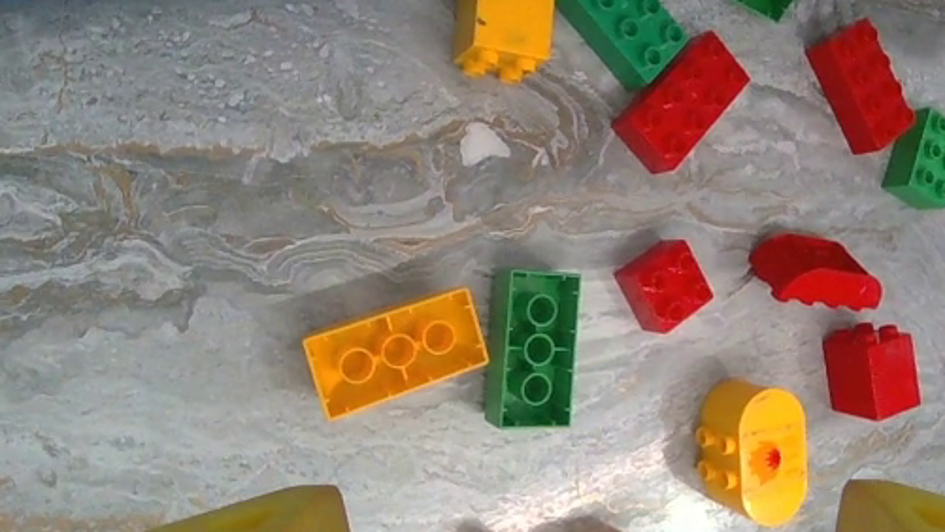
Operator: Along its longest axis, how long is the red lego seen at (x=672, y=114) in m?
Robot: Roughly 0.065 meters.
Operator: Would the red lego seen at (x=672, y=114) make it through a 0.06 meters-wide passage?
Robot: Yes.
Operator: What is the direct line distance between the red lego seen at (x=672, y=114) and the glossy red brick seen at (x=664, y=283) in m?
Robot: Roughly 0.076 meters.
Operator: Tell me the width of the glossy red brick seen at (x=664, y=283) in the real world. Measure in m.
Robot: Roughly 0.035 meters.
